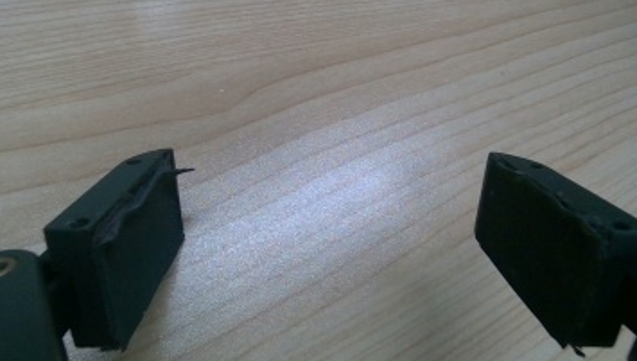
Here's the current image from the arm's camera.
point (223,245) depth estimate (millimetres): 104
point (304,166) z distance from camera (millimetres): 122
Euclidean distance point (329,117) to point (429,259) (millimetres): 56
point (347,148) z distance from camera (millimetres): 130
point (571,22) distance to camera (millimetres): 206
